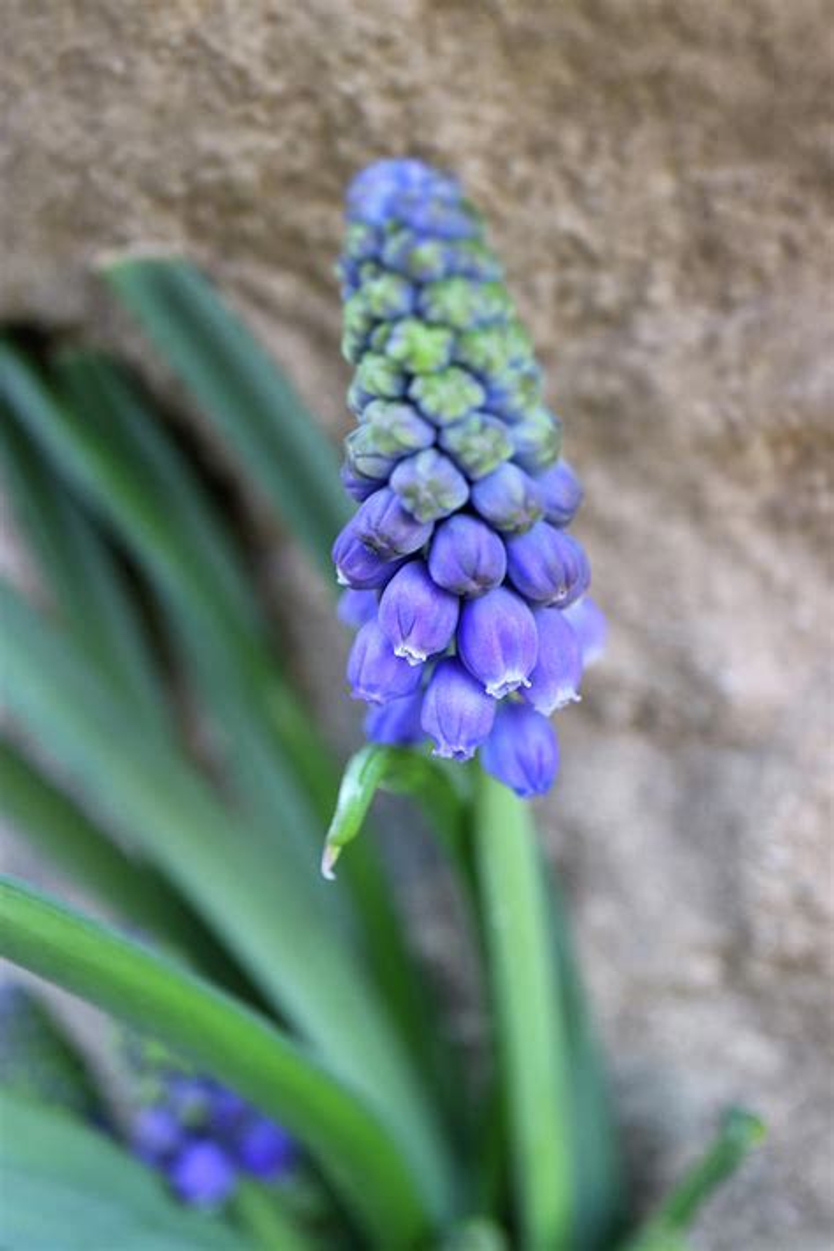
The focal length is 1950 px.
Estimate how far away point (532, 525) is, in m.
0.108
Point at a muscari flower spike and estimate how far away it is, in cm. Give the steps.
Location: (454, 493)
Edges: (407, 160), (518, 794)
Size in the image = √((518 − 407)² + (794 − 160)²) = 644 px
Actual size ≈ 3.5 cm
Distance = focal length × actual size / size in the image = 1950 × 3.5 / 644 = 10.6 cm
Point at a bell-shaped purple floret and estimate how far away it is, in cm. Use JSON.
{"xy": [498, 641], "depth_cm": 10.6}
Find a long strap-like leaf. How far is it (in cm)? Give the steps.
Location: (238, 391)
Edges: (139, 257), (329, 570)
Size in the image = √((329 − 139)² + (570 − 257)²) = 366 px
Actual size ≈ 2.6 cm
Distance = focal length × actual size / size in the image = 1950 × 2.6 / 366 = 13.9 cm
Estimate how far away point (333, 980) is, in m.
0.153
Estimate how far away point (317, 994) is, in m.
0.152
